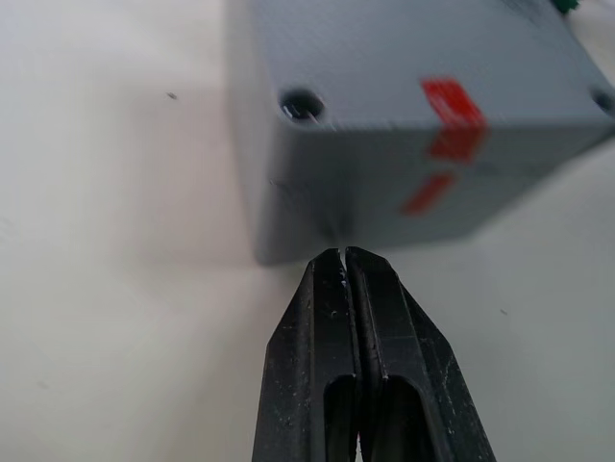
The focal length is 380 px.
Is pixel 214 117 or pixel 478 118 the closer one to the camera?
pixel 478 118

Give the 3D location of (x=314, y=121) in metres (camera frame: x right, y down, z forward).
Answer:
(0.001, -0.018, 0.062)

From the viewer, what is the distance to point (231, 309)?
101mm

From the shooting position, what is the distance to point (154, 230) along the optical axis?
0.351 ft

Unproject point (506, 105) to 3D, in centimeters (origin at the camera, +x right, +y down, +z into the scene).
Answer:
(4.0, -2.5, 7.5)

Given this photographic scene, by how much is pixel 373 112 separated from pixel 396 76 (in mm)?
12

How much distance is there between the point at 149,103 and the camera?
0.13 m

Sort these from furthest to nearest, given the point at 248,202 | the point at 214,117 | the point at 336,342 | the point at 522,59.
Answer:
the point at 214,117
the point at 248,202
the point at 522,59
the point at 336,342

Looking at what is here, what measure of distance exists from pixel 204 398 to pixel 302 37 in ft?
0.27

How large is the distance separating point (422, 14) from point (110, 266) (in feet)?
0.32

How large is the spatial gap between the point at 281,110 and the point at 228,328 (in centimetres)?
6.0

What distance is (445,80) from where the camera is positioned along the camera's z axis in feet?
0.24

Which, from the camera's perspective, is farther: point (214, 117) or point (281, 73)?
point (214, 117)

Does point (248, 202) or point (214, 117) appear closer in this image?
point (248, 202)

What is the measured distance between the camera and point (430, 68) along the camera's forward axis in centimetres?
7.5

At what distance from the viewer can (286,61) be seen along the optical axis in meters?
0.07

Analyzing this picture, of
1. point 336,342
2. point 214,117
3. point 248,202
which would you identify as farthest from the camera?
point 214,117

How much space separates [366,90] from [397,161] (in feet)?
0.05

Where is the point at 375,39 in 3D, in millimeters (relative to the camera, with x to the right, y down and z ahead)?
(13, -38, 75)

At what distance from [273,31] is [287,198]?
0.105 ft

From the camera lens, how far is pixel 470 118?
0.230 feet

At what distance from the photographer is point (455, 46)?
0.08 meters

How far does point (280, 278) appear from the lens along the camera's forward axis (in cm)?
10.8
